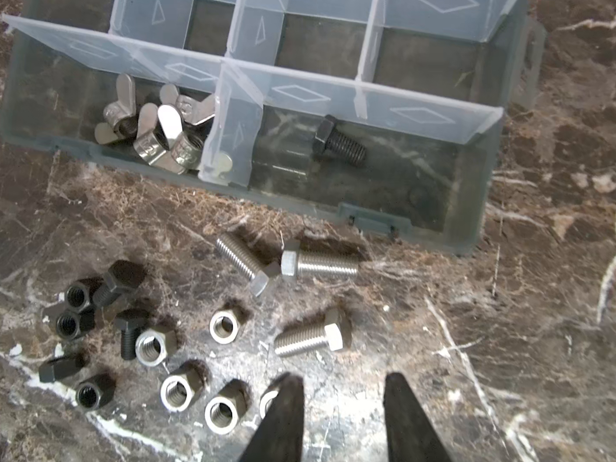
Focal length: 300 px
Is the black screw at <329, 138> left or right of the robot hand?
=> Left.
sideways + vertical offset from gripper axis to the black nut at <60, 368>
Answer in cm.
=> Left 20.4cm, down 9.4cm.
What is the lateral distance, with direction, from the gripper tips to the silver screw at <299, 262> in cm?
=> Left 2.9cm.
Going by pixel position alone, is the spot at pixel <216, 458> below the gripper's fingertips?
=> Yes.
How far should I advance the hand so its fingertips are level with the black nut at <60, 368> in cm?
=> Approximately 8.2cm.
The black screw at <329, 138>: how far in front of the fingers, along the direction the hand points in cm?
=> Approximately 12.8cm.
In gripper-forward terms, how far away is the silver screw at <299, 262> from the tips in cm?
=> Approximately 9.7cm.
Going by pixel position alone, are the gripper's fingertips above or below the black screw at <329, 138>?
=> Below.
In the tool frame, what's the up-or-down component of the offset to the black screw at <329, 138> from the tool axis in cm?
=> Up 4.9cm.
